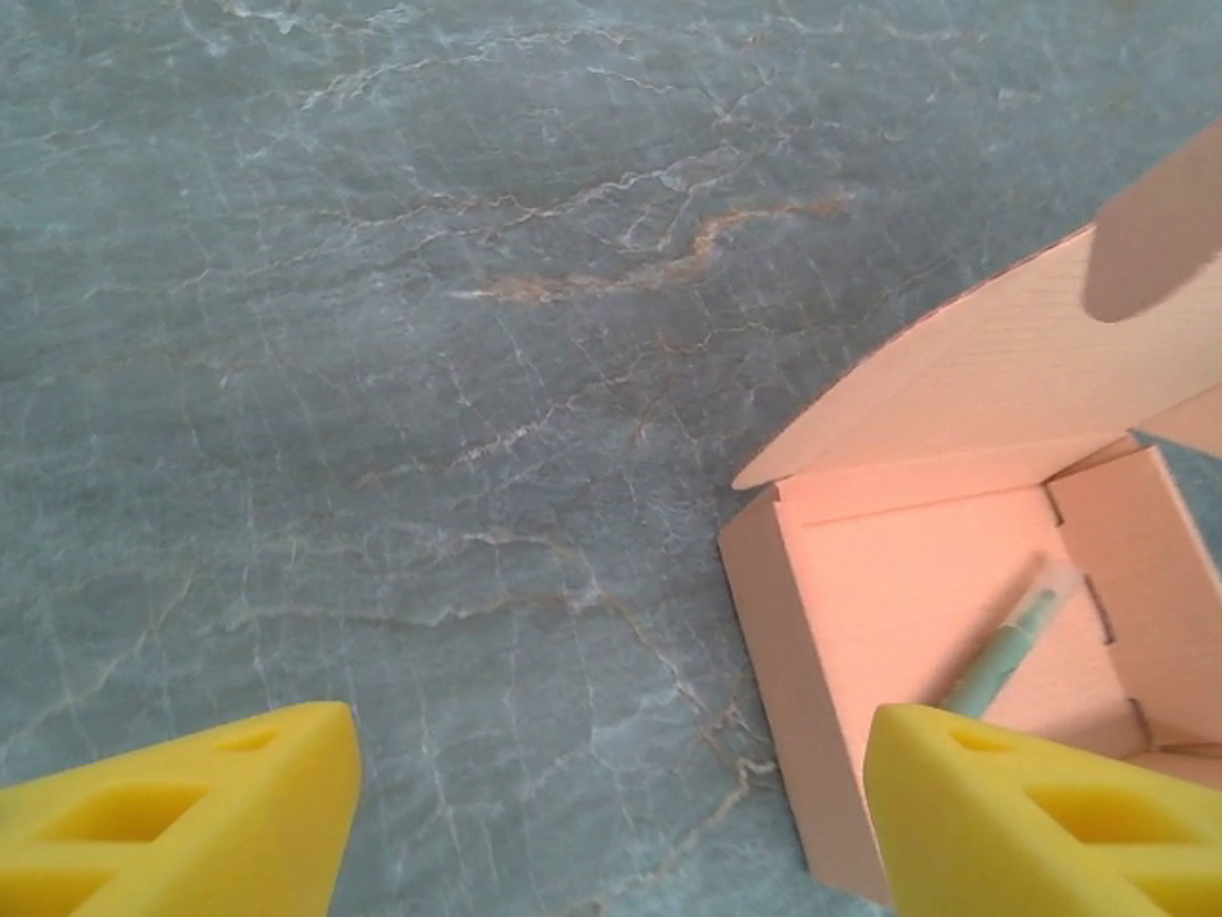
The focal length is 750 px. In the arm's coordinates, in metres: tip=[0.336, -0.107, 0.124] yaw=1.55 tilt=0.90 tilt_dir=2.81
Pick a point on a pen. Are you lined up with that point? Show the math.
Pen: at (1009, 650)
Going straight down, the gripper lands at: (458, 756)
Offset right in the picture ~ 0.174 m
Offset up in the picture ~ 0.031 m
Picture right, in the arm's axes = (cos(yaw), sin(yaw)) = (cos(1.55), sin(1.55)) = (0.021, 1.000)
Picture up, in the arm's axes = (-sin(yaw), cos(yaw)) = (-1.000, 0.021)
Move = offset right * picture right + offset up * picture up = 0.174 * (0.021, 1.000) + 0.031 * (-1.000, 0.021) = (-0.027, 0.175) m
Goal = tip + move = (0.336, -0.107) + (-0.027, 0.175) = (0.309, 0.068) m
Distance to move = sqrt((-0.027)**2 + 0.175**2) = 0.177 m
Lined up (within 0.02 m)? 0.177 >= 0.02, so no
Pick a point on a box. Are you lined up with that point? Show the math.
Box: at (938, 612)
Going straight down, the gripper lands at: (458, 756)
Offset right in the picture ~ 0.159 m
Offset up in the picture ~ 0.045 m
Picture right, in the arm's axes = (cos(yaw), sin(yaw)) = (cos(1.55), sin(1.55)) = (0.021, 1.000)
Picture up, in the arm's axes = (-sin(yaw), cos(yaw)) = (-1.000, 0.021)
Move = offset right * picture right + offset up * picture up = 0.159 * (0.021, 1.000) + 0.045 * (-1.000, 0.021) = (-0.042, 0.160) m
Goal = tip + move = (0.336, -0.107) + (-0.042, 0.160) = (0.294, 0.053) m
Distance to move = sqrt((-0.042)**2 + 0.160**2) = 0.165 m
Lined up (within 0.02 m)? 0.165 >= 0.02, so no
